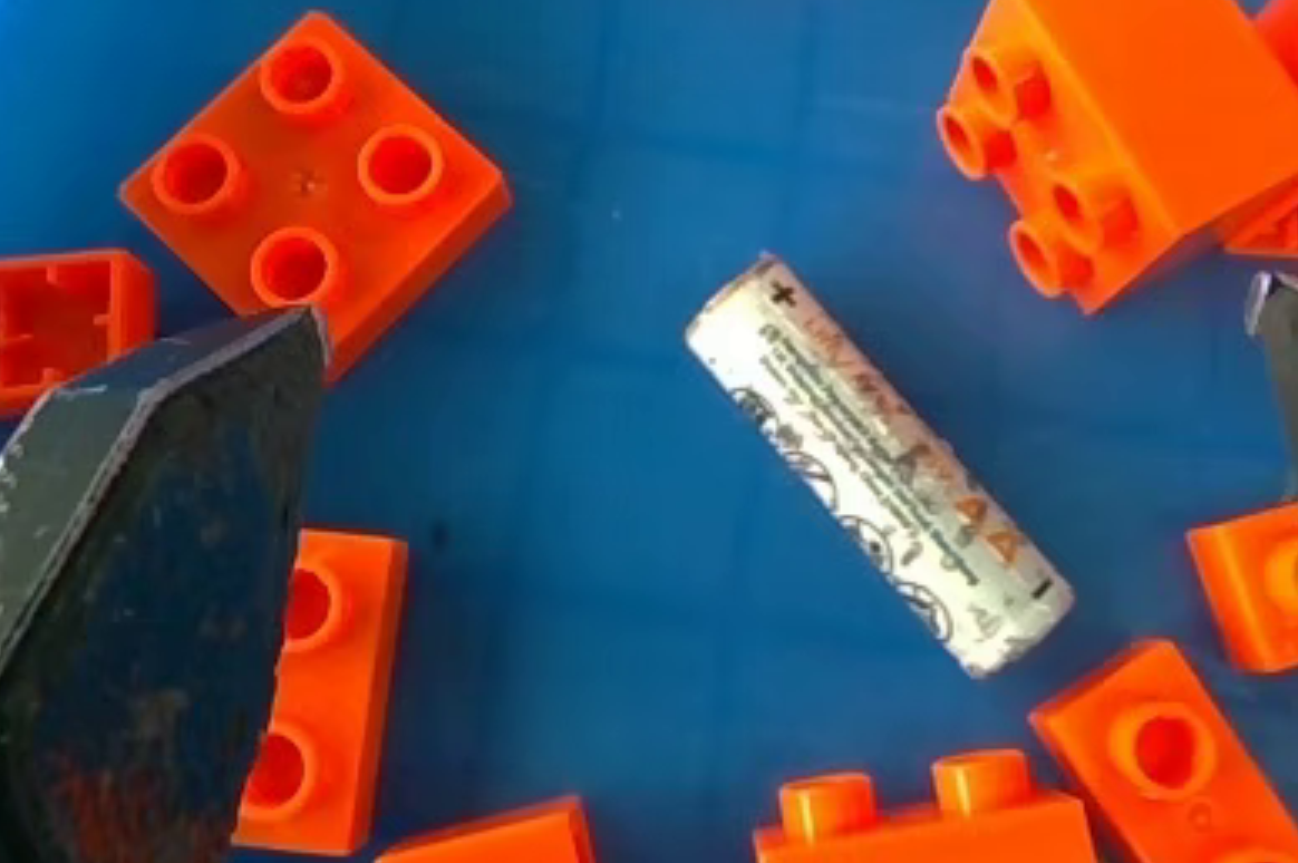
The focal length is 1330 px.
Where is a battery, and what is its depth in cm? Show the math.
Pixel: (985, 590)
Edge pixels: (724, 292), (1032, 646)
Apparent span = sqrt((1032 - 724)^2 + (646 - 292)^2) = 469 px
Actual span: about 4.6 cm
Depth = focal length * actual span / apparent span = 1330 * 4.6 / 469 = 13.0 cm
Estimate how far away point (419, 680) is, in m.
0.137
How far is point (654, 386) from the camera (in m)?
0.146
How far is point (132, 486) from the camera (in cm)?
6.9
